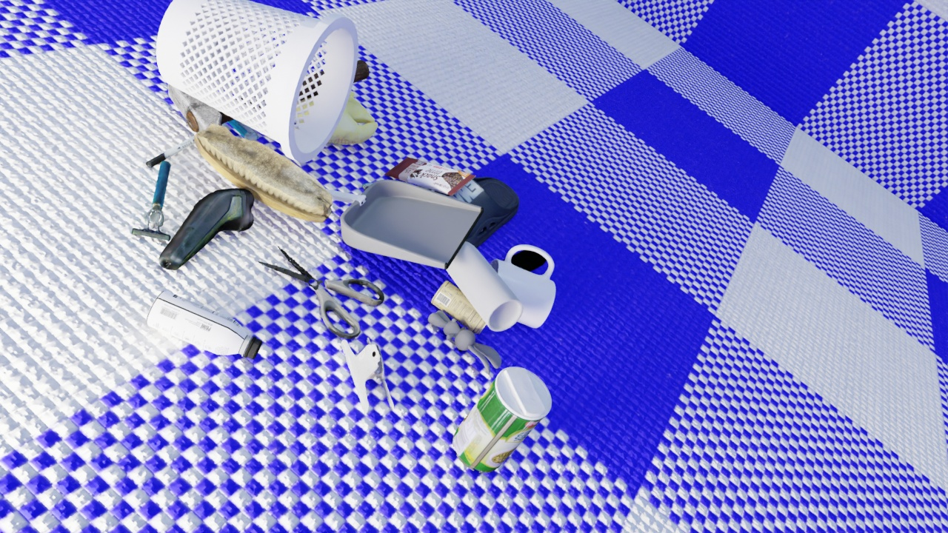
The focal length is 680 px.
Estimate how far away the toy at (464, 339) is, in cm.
89.4
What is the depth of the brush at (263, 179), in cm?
88.1
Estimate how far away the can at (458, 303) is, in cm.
92.9
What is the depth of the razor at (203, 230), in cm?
82.4
